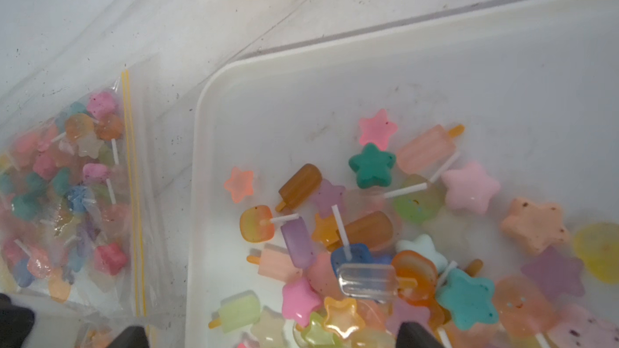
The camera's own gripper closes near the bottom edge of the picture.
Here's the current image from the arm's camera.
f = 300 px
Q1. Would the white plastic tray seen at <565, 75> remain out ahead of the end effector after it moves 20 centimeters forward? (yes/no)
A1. no

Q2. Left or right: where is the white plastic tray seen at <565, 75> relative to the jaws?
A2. right

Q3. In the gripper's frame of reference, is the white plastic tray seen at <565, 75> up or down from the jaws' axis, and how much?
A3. up by 6.3 centimeters

